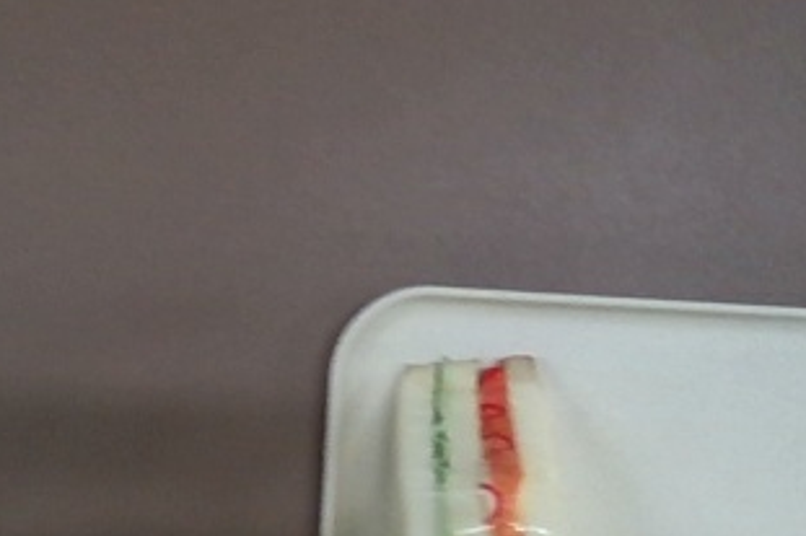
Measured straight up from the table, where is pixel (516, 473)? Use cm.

It's 3.4 cm up.

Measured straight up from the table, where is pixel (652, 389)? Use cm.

It's 0.0 cm up.

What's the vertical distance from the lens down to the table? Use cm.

It's 36.5 cm up.

